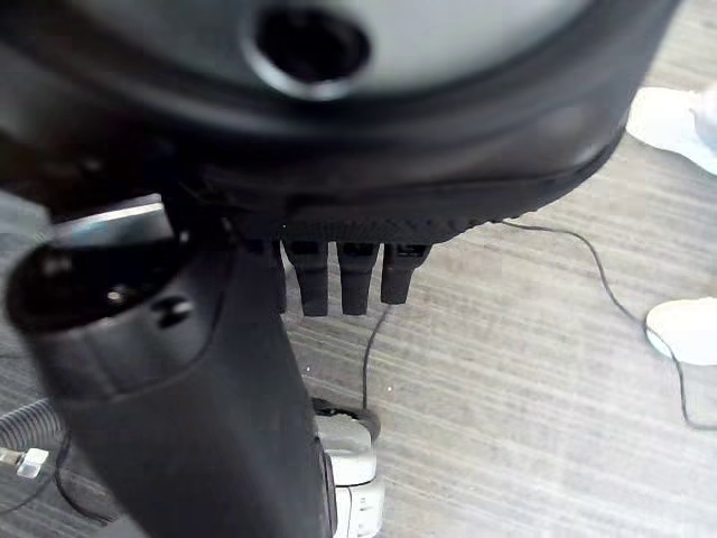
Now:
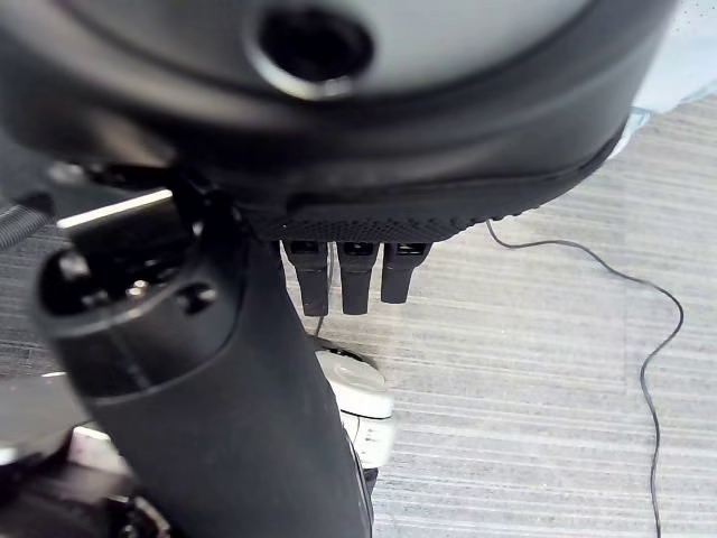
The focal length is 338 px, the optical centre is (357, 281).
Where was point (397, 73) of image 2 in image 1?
moved
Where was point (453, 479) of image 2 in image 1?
out of view
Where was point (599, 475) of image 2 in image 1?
out of view
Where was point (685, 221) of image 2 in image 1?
out of view
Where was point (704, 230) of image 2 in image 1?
out of view
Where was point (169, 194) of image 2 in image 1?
moved
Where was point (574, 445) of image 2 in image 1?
out of view
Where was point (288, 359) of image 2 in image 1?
on the gripper
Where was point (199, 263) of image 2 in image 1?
on the gripper
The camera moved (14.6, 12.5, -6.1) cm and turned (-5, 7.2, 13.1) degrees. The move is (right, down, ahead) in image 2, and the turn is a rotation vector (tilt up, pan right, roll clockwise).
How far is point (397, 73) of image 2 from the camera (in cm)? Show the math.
Match in image 1: it moved, so can't triangulate
Depth: about 5.0 cm
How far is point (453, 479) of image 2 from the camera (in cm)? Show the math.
Match in image 1: out of view, so can't triangulate
Depth: about 64.7 cm
